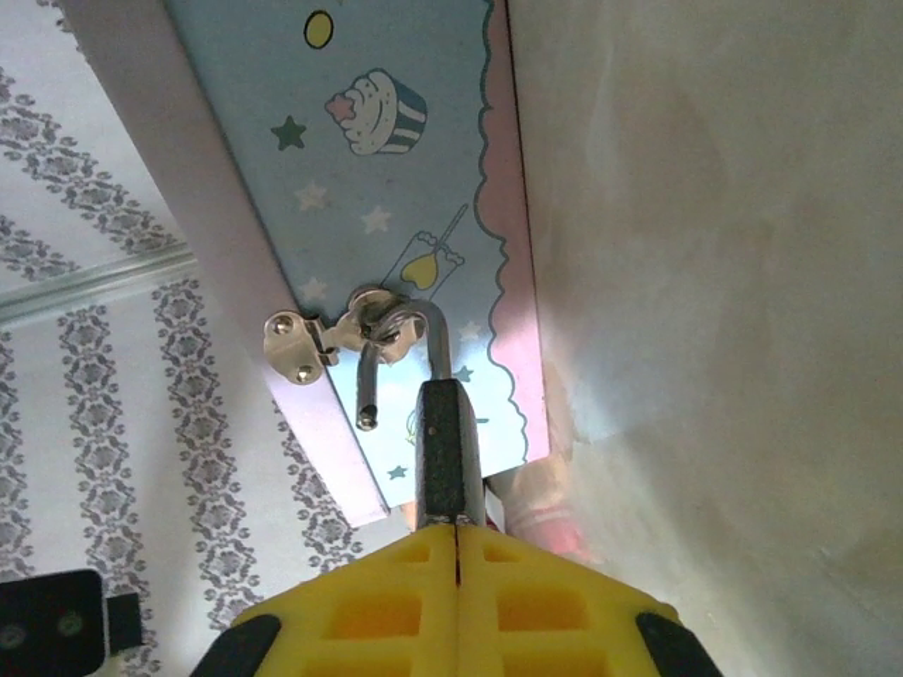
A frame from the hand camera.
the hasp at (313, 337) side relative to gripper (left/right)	left
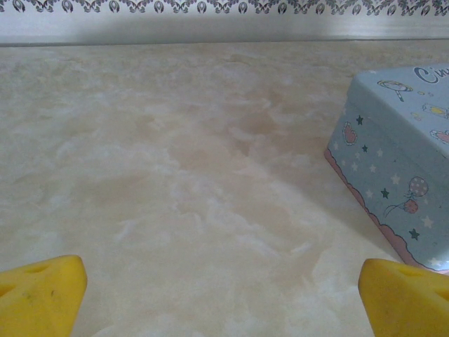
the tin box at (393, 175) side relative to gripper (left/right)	right
